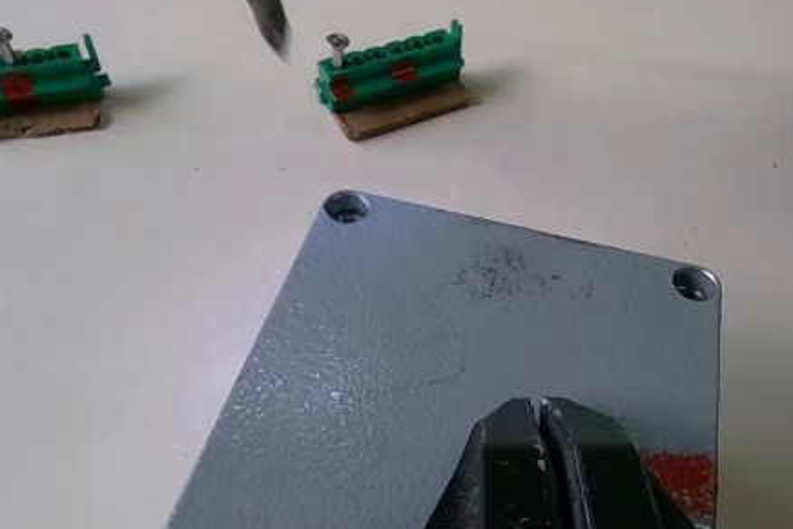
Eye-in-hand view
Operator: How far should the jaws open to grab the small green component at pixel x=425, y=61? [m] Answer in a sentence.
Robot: To fit around the small green component at pixel x=425, y=61, the fingers should spread 0.015 meters.
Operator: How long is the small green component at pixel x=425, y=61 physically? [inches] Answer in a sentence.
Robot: Based on the photo, the length of the small green component at pixel x=425, y=61 is estimated at 1.8 inches.
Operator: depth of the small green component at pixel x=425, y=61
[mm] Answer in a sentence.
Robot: Relative to the camera, the small green component at pixel x=425, y=61 sits at a depth of 220 millimeters.
